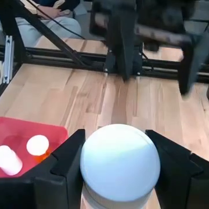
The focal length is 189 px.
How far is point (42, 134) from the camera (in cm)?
45.2
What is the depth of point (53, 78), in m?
0.63
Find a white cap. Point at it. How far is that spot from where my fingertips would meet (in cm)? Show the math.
Where the fingertips would meet: pixel (118, 136), depth ~ 10.9 cm
White cap: pixel (120, 158), depth ~ 8.0 cm
Forward = object depth - fingertip depth = 8.0 - 10.9 = -2.9 cm
Right of the fingertips ~ -0.2 cm
Down from the fingertips ~ 0.4 cm
Straight-line distance = sqrt(forward**2 + right**2 + down**2) = sqrt((-2.9)**2 + (-0.2)**2 + 0.4**2) = 2.9 cm
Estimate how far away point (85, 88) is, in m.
0.60
